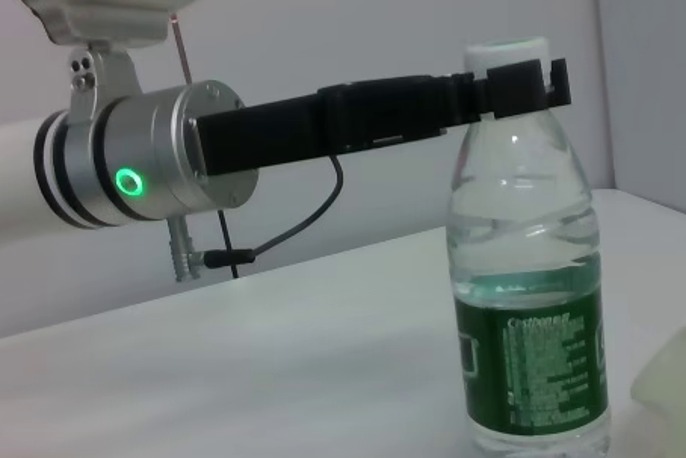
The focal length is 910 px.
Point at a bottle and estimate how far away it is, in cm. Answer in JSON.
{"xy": [522, 230], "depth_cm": 34.9}
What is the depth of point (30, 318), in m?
0.75
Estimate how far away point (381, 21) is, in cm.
77.0
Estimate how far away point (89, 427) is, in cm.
55.6
